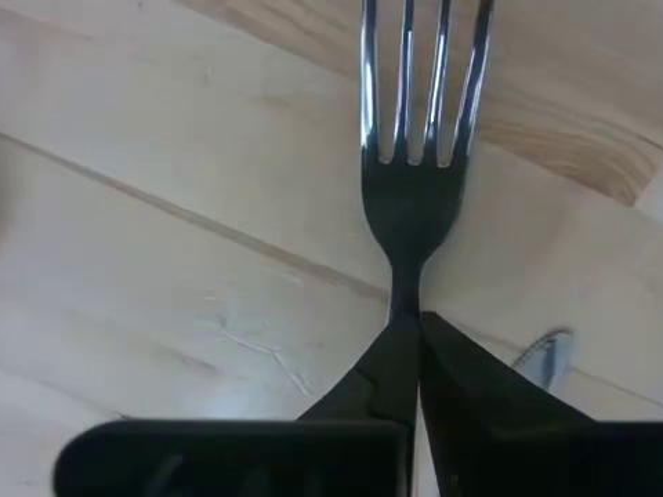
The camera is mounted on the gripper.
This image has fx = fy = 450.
The fork seen at 412,181 is how far from the camera (centimetres)?
Answer:
9.7 centimeters
What is the depth value of point 224,159 (centimetres)?
Answer:
10.4 centimeters
what is distance of point 265,222 to the camera
In centimetres, please.
Answer:
10.9 centimeters
Point 662,220 vs point 61,181: is the first one nearer the camera? Write 1 for yes and 0 for no.
Answer:
1
How distant is the fork seen at 412,181 from point 508,62 (centimetres)?
Answer:
3.0 centimeters
What is the depth value of point 508,62 (centimetres)?
Answer:
8.6 centimeters
